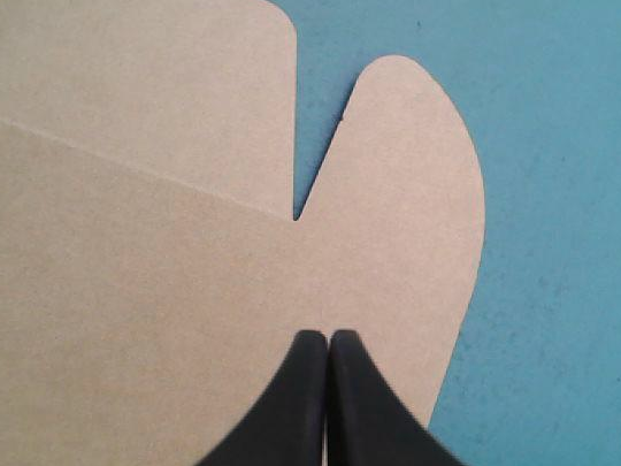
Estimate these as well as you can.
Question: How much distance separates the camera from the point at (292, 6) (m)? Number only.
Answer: 0.287

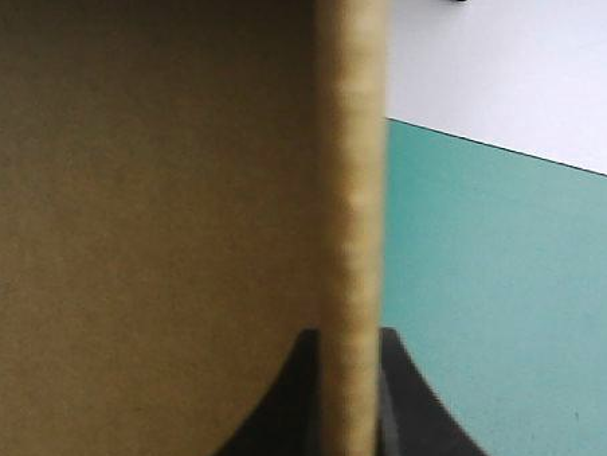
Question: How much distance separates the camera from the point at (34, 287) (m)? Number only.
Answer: 0.180

